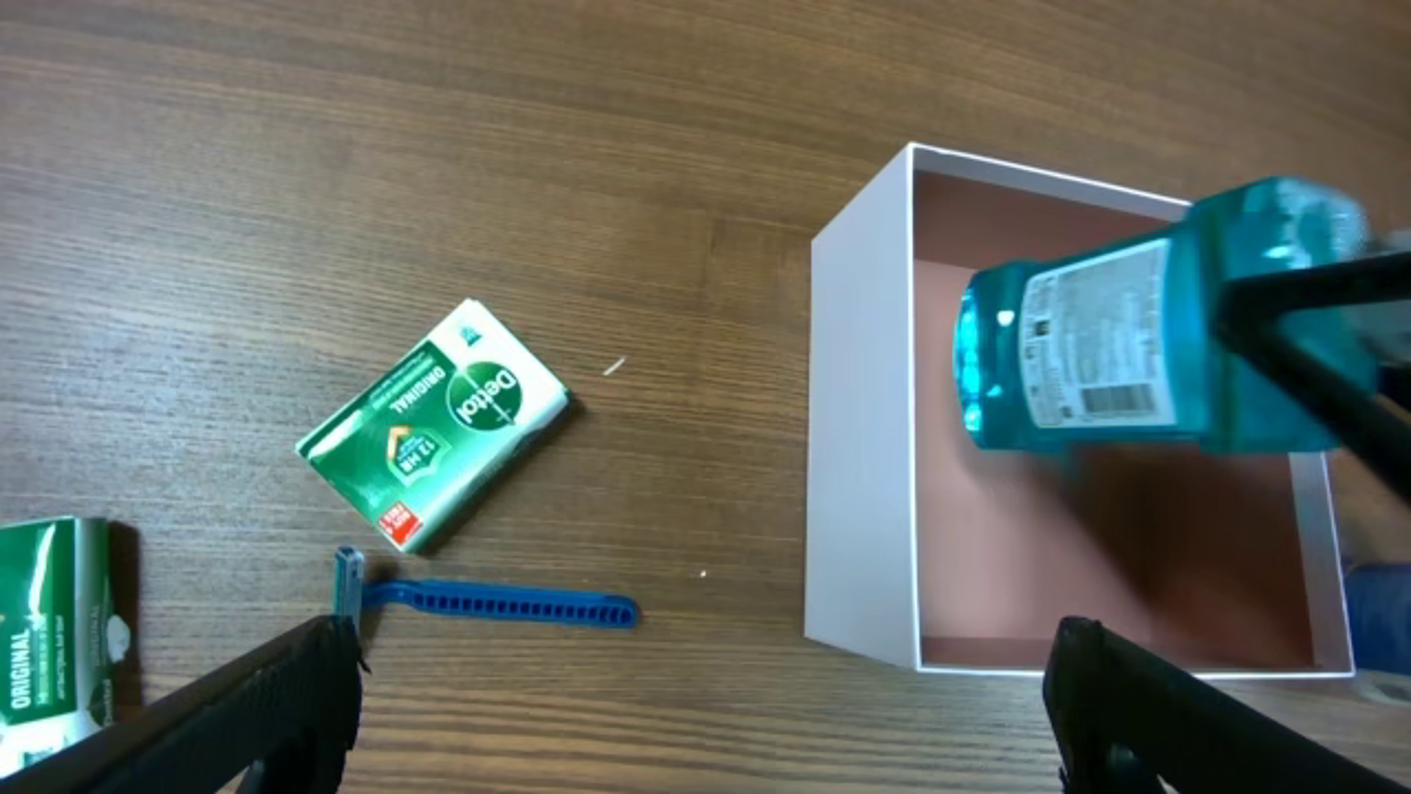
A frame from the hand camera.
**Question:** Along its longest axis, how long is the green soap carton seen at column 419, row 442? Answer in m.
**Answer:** About 0.085 meters, I think.

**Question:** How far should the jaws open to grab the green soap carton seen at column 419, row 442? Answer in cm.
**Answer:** 5.4 centimeters, roughly.

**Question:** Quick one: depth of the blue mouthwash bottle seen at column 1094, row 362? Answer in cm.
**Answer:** Looks like 23.2 centimeters.

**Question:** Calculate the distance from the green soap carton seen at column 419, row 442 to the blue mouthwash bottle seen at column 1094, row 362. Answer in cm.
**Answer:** That's roughly 23.7 centimeters.

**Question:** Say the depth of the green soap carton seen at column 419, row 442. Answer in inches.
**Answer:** Somewhere near 10.4 inches.

